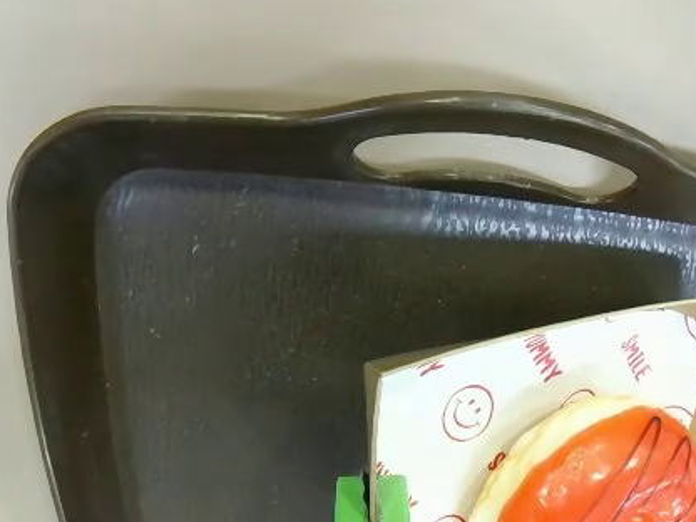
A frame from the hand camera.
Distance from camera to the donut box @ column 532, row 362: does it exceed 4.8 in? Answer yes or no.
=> yes
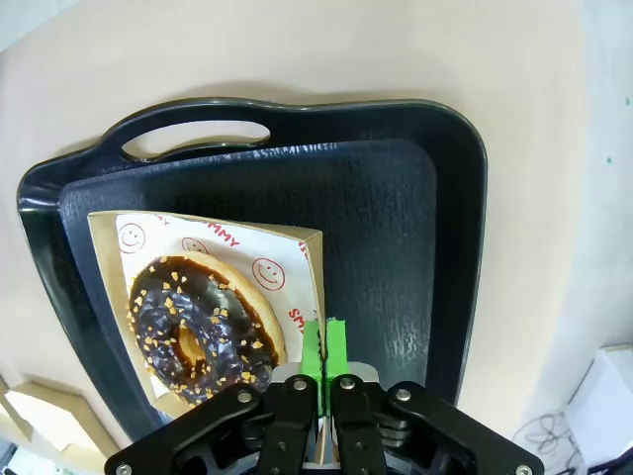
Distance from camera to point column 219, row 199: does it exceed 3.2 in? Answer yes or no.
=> yes
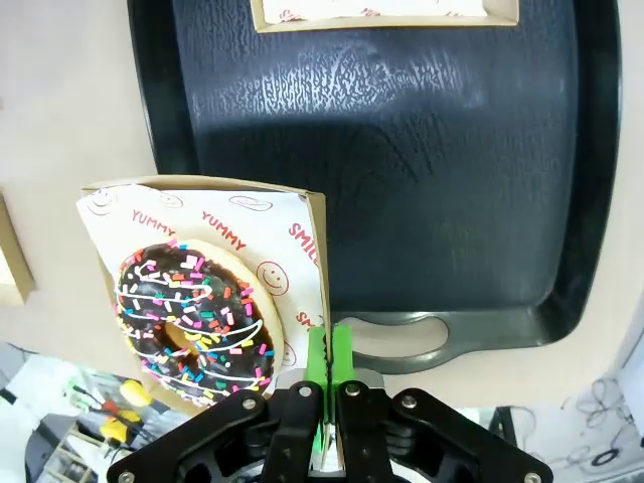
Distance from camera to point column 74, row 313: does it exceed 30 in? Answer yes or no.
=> no
